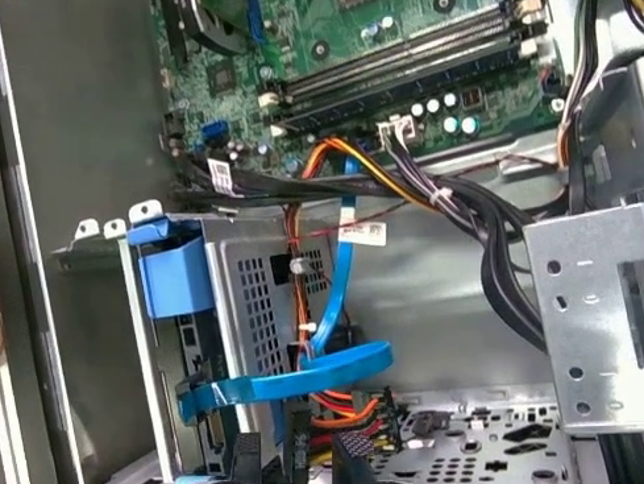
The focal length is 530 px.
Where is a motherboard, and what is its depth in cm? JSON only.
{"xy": [375, 38], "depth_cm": 30.9}
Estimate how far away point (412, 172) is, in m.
0.252
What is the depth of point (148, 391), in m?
0.225
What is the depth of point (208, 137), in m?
0.359
